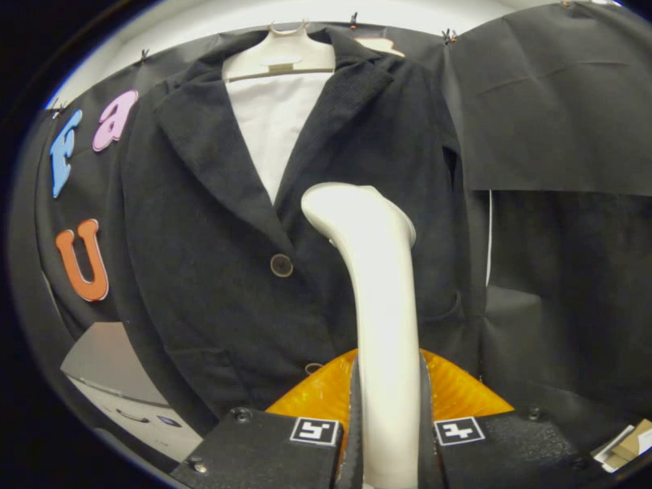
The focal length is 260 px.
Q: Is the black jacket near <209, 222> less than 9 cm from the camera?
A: no
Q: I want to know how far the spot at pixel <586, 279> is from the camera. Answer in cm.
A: 39.5 cm
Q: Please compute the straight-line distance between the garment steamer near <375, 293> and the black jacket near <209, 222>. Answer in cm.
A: 15.4 cm
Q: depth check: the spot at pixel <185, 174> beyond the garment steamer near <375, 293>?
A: yes
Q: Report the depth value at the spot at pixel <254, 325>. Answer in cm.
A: 20.9 cm
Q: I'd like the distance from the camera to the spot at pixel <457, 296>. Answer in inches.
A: 9.3 in
